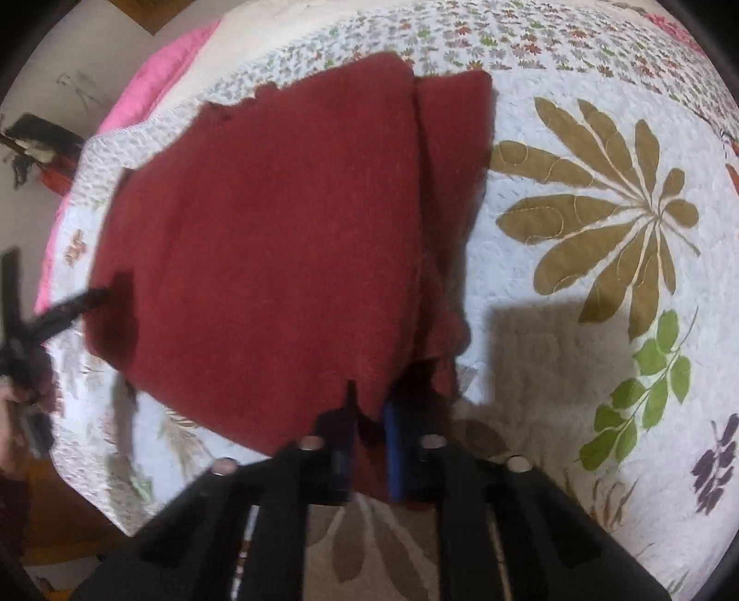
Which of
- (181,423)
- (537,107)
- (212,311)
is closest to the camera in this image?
(537,107)

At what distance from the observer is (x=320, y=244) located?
0.453 feet

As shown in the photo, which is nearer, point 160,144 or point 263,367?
point 263,367

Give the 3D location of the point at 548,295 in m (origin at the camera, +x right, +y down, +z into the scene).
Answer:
(0.089, -0.010, 0.123)

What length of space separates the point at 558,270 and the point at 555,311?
2.1 cm

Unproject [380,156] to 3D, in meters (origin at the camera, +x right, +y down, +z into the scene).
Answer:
(0.005, -0.076, 0.121)

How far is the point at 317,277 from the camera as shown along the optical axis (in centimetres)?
13.8

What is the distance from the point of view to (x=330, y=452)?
3.06 inches

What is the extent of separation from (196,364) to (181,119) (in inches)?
14.88

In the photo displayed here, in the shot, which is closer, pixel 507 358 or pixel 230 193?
pixel 507 358

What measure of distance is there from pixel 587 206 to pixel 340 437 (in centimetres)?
15.6

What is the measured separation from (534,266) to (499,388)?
0.07 m

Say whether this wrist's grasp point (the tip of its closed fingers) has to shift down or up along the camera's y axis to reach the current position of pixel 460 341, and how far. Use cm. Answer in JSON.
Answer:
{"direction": "up", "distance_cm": 2.4}

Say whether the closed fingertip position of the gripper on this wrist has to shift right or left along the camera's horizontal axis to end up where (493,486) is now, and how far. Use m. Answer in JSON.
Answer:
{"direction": "right", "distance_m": 0.035}

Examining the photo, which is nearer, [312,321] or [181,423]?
[312,321]

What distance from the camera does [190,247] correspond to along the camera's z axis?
0.18 m

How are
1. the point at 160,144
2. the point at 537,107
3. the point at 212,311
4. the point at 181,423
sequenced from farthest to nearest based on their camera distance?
the point at 160,144 > the point at 181,423 > the point at 212,311 > the point at 537,107

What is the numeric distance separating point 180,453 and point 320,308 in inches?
7.97

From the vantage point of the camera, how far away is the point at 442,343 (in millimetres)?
122

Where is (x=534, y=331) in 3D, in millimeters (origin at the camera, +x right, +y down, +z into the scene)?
(82, 8, 126)

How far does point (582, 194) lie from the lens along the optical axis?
108 mm

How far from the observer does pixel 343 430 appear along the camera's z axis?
0.09 m

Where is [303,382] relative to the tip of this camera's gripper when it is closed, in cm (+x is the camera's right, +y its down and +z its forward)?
(-3.6, -0.2, 1.3)

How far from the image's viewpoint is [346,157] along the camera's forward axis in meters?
0.13

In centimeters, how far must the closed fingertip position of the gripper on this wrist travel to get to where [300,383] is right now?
4.0

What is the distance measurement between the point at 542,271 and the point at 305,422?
0.15 meters

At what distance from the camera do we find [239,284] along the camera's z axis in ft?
0.53
